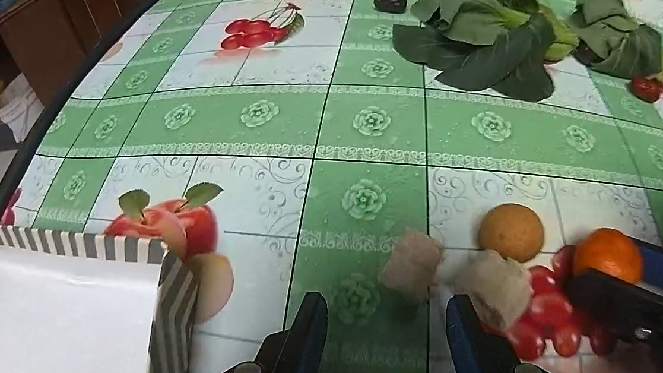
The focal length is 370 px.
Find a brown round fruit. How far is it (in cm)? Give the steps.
Pixel: (513, 230)
Edges: (482, 219), (543, 243)
Size in pixels = √((543 - 482)² + (243 - 219)²) = 66 px
Physical size ≈ 2.7 cm
Depth = focal length · physical size / size in pixels = 370 · 2.7 / 66 = 15.1 cm
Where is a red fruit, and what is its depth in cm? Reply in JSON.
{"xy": [526, 337], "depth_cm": 13.9}
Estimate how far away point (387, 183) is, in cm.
17.8
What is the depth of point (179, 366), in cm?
11.7
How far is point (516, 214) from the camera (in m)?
0.142
